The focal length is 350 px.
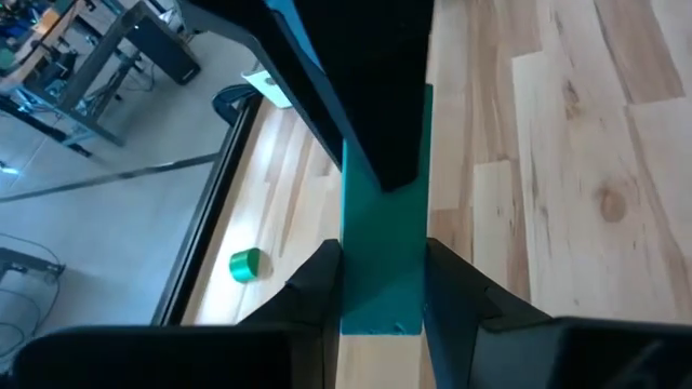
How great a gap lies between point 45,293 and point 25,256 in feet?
1.013

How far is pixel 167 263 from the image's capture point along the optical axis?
2.040m

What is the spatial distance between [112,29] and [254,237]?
154.42 inches

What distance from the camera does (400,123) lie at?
0.085m

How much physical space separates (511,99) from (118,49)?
4459 millimetres

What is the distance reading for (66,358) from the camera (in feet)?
0.115

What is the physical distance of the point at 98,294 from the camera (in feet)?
7.308

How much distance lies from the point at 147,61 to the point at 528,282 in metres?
4.688

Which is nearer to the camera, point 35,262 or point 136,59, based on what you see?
point 35,262

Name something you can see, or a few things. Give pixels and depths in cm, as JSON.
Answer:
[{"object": "small green round block", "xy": [245, 265], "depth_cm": 42.5}, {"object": "green bar-shaped block", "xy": [381, 259], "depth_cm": 9.6}]

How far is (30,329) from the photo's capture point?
2.390 meters

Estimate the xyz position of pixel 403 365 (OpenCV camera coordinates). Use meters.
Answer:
(0.048, 0.145, 0.300)

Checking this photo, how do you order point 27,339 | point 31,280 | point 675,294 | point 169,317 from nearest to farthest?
1. point 675,294
2. point 169,317
3. point 27,339
4. point 31,280

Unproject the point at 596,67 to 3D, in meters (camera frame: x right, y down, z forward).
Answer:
(0.253, -0.133, 0.353)

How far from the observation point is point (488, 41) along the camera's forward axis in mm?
443

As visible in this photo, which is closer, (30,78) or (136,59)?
(30,78)

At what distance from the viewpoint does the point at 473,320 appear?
2.49 inches

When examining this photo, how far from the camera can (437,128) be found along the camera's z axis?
0.413 m
